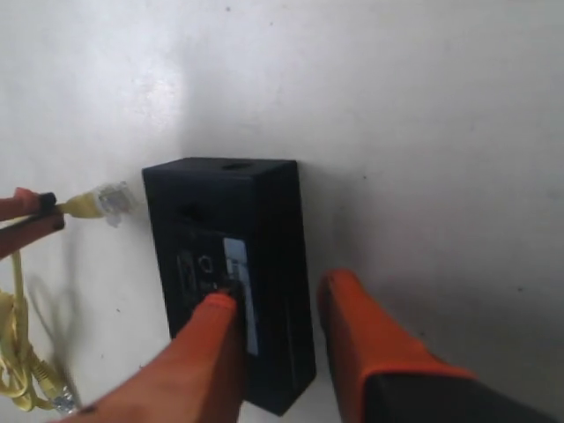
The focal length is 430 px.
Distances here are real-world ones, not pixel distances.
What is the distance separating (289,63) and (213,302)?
0.074m

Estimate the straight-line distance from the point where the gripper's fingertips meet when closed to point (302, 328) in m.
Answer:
0.023

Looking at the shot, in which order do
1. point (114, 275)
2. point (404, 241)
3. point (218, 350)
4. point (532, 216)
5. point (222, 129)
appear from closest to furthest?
point (218, 350), point (532, 216), point (404, 241), point (222, 129), point (114, 275)

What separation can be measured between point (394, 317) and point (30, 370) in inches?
9.89

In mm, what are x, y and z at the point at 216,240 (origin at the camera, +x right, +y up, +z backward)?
(-19, -14, -123)

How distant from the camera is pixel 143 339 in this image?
220mm

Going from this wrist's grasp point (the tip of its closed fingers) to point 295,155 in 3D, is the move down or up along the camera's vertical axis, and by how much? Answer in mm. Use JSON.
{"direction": "up", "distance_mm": 45}

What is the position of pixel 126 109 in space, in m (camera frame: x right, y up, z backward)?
(-0.065, 0.035, -0.184)

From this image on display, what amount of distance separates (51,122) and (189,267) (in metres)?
0.138

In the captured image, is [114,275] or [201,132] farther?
[114,275]

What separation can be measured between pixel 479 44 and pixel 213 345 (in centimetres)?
8.8

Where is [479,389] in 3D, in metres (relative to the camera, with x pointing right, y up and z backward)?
(0.029, -0.029, -0.064)

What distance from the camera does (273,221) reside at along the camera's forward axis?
0.396ft

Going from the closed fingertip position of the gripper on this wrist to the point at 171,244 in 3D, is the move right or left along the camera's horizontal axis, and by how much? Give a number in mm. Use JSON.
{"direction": "left", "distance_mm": 37}

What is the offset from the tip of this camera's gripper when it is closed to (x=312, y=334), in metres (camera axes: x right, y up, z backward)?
(0.009, -0.014, -0.027)

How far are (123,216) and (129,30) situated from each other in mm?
83

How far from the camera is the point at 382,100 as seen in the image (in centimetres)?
11.7

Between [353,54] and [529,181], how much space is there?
0.055 metres

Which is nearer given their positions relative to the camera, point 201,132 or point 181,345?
point 181,345

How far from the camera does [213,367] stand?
76 mm

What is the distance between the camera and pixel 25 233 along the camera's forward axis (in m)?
0.165

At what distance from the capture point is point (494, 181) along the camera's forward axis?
0.347 ft

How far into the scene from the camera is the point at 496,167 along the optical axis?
0.105m

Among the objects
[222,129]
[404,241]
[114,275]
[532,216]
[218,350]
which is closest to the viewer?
[218,350]

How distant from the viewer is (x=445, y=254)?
11.7cm

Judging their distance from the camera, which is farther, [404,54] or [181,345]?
[404,54]

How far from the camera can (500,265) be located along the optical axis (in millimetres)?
110
